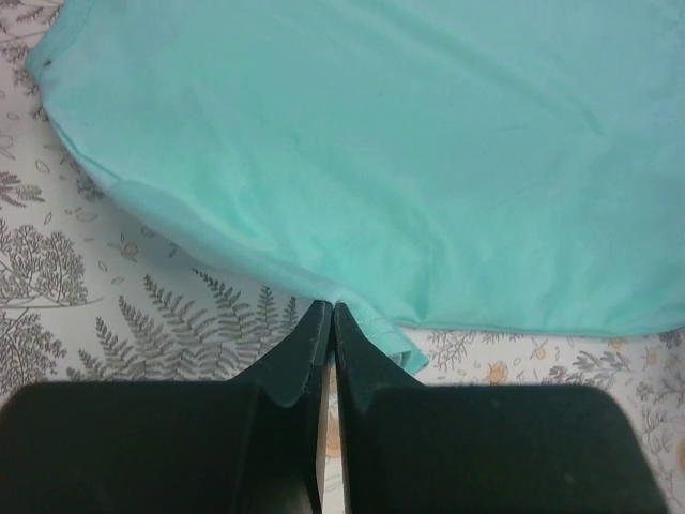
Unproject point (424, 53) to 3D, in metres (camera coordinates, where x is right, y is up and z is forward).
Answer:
(0.075, 0.172, 0.346)

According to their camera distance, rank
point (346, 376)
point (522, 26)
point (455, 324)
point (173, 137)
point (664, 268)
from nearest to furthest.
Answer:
1. point (346, 376)
2. point (173, 137)
3. point (455, 324)
4. point (522, 26)
5. point (664, 268)

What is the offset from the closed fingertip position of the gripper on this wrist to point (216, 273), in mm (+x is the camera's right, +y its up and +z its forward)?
(-76, 10, 128)

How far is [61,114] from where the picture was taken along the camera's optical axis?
0.257m

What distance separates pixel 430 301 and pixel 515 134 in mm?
172

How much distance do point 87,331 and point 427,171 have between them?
0.867 feet

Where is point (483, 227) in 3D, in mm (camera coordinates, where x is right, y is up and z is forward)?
(123, 28, 347)

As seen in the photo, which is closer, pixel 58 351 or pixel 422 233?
pixel 58 351

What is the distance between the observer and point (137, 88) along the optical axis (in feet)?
0.894

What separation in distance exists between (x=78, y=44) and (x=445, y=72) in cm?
27.1

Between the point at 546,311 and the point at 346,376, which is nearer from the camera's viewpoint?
the point at 346,376

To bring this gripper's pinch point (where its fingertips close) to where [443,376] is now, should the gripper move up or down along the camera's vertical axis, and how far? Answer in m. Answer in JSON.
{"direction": "down", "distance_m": 0.071}

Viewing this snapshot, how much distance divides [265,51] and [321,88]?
4.7 centimetres

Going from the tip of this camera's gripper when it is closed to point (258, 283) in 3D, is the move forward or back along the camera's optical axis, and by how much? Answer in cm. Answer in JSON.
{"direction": "forward", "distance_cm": 13.5}

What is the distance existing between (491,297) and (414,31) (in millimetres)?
228

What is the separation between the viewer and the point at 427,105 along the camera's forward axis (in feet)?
1.121

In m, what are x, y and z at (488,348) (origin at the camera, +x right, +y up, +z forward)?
(0.125, -0.071, 0.338)

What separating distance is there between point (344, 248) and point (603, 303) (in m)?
0.256

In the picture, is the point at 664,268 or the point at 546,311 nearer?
the point at 546,311

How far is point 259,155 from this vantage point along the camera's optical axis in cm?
29.4

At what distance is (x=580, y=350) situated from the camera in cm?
36.9

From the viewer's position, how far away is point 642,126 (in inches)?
16.58

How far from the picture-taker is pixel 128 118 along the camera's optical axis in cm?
26.9

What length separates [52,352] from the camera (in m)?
0.244

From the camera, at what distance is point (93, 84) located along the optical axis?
26.5 cm

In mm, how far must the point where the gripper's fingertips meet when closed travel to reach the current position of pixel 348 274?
156

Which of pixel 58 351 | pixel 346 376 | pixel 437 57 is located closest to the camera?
pixel 346 376
